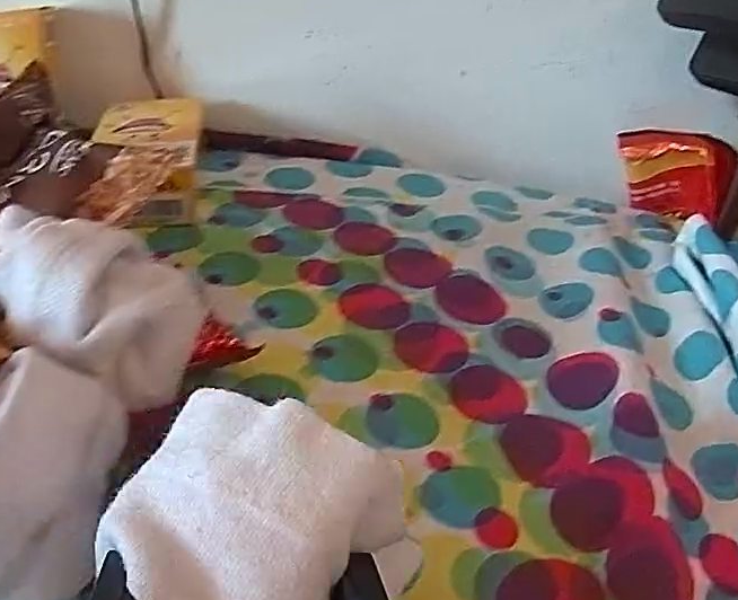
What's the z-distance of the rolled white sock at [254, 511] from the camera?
110 millimeters

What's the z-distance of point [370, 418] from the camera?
219 millimeters

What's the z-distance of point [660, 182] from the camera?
358 millimeters

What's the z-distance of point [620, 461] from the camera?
209 millimeters

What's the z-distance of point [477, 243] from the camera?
313 millimeters

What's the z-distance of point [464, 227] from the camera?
322 millimeters

